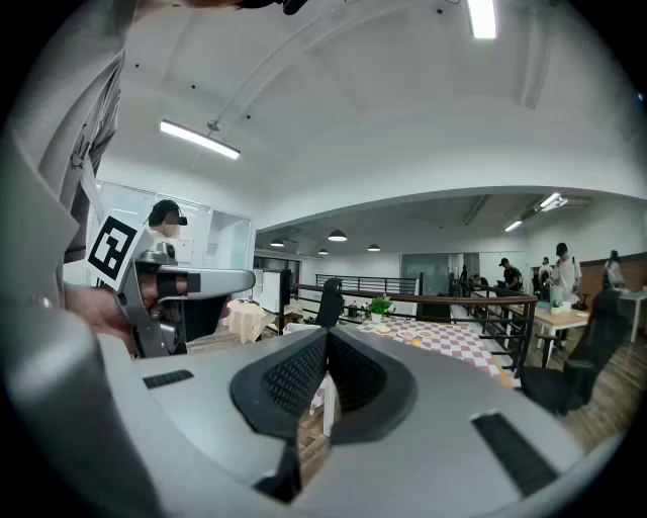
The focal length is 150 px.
### Find the depth of point (188, 217). Give it in meters.
2.26

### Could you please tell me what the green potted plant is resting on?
The potted plant is on the table with the checkered cloth.

### Would you say point (423, 163) or the table seen at (450, 341) is farther from the camera?
point (423, 163)

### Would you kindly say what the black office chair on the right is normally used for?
It is normally used for sitting on, such as while working at a desk.

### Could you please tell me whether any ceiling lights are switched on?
Yes, some are on.

### Would you say point (356, 258) is behind point (432, 291), depth-wise, from the camera's view? Reply YES or NO.
YES

